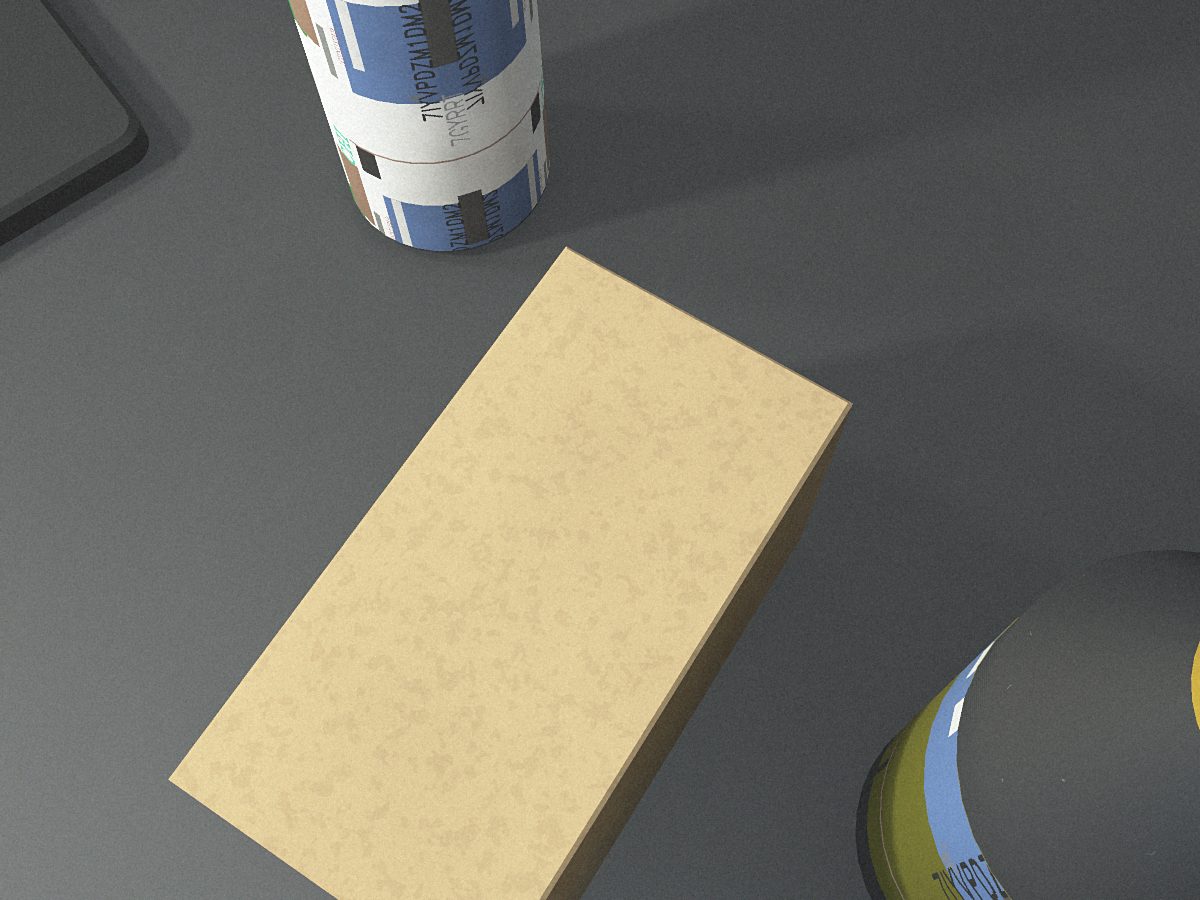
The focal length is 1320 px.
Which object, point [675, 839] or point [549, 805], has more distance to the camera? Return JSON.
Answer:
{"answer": "point [675, 839]"}
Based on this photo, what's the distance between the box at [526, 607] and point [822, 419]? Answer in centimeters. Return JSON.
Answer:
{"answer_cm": 6.3}
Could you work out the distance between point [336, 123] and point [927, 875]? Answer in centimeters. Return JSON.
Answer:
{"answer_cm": 20.4}
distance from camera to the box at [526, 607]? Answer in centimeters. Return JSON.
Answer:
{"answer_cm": 22.5}
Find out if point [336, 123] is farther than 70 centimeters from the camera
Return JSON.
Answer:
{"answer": false}
